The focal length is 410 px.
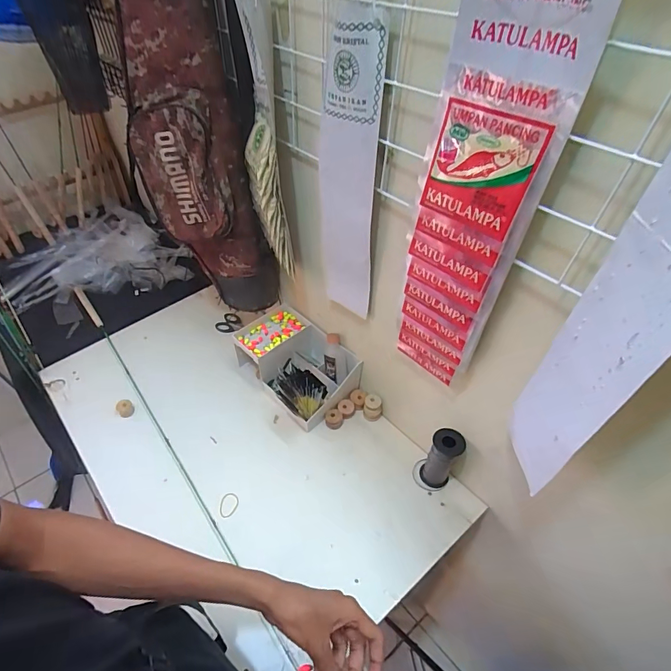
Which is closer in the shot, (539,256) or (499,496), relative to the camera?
(539,256)

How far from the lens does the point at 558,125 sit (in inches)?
13.74

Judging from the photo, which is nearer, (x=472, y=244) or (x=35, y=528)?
(x=35, y=528)

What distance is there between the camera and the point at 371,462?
73.0cm

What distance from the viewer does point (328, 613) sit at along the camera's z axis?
40.5 centimetres

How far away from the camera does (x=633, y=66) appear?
0.325m

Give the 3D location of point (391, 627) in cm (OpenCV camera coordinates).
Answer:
(15.1, 82.2, 110.7)

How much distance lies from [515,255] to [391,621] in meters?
1.116

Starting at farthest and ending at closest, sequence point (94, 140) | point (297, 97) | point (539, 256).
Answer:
point (94, 140) > point (297, 97) > point (539, 256)

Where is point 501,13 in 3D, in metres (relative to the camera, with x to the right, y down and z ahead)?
(0.124, -0.246, 0.346)

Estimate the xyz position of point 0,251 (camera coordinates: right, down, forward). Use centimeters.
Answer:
(-92.5, -23.0, 105.4)

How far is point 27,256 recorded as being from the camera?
3.414 ft

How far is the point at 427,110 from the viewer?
0.437 m

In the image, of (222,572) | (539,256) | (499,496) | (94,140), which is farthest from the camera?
(94,140)

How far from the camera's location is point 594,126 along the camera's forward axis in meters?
0.360

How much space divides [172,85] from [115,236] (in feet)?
1.995

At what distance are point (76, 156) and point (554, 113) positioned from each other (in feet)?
4.013

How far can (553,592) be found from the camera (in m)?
0.690

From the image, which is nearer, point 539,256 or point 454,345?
point 539,256

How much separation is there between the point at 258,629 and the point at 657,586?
1.657ft

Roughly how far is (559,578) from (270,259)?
0.752 metres

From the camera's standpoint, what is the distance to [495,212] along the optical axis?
405 millimetres

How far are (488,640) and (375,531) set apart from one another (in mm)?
600
